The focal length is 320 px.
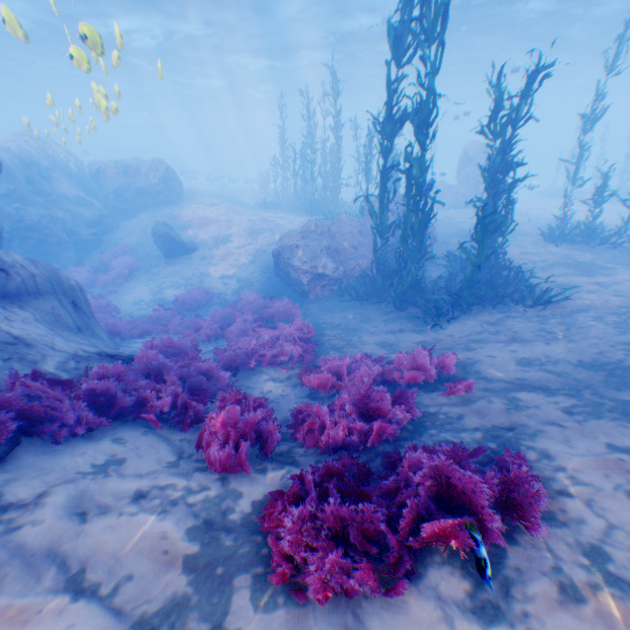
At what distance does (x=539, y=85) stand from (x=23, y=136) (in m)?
26.5

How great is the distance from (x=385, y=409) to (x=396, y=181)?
7234mm

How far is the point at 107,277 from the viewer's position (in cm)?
1435

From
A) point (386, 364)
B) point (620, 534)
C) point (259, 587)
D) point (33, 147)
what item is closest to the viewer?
point (259, 587)

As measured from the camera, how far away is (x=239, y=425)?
11.9ft

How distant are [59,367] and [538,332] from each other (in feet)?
29.4

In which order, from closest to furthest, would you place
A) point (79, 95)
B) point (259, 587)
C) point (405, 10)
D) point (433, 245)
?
point (259, 587) → point (405, 10) → point (433, 245) → point (79, 95)

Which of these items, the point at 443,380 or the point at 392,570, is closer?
the point at 392,570

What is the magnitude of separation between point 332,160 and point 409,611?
21.0m

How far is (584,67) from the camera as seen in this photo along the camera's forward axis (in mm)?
35183

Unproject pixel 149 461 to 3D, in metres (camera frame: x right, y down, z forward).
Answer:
(-1.82, 1.61, 3.57)

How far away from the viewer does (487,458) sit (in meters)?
3.71

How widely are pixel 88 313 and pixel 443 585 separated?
8599 mm

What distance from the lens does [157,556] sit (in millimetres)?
2539

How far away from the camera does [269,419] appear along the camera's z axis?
13.2 feet

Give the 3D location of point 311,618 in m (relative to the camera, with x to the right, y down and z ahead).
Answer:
(-0.02, 2.00, 2.13)

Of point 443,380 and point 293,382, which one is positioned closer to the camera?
point 443,380

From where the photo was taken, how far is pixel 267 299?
11617 millimetres

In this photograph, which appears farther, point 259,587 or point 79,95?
point 79,95

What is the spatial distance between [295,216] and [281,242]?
9.25 m

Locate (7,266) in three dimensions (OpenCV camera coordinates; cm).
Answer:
(-580, -92, 613)

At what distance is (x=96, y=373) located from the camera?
447 cm

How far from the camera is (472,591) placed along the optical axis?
2.30 m
